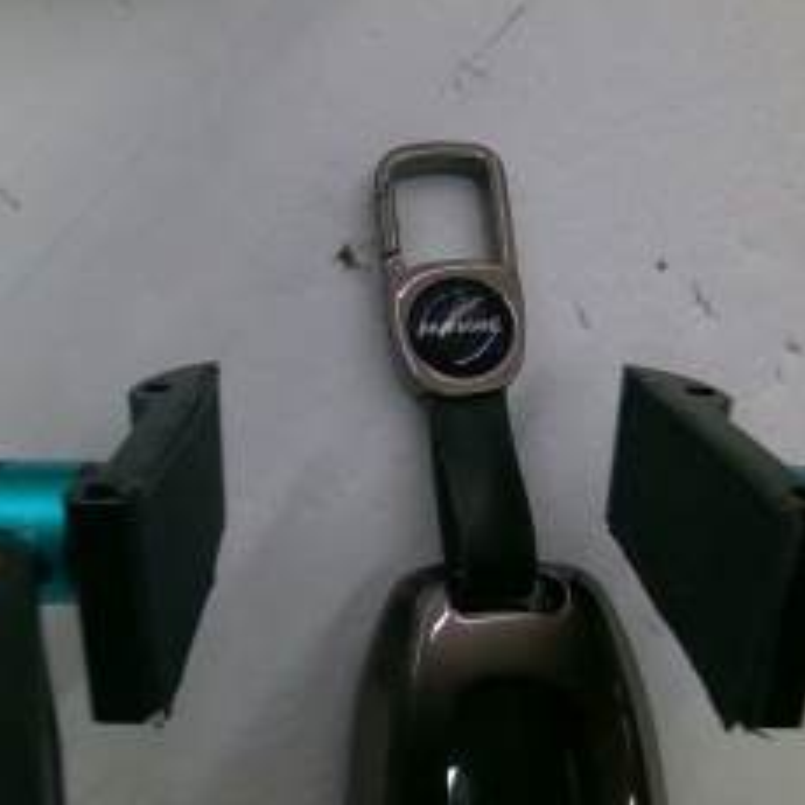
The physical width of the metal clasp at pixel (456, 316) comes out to 2.0 cm.
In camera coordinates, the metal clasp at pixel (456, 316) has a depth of 11.4 cm.
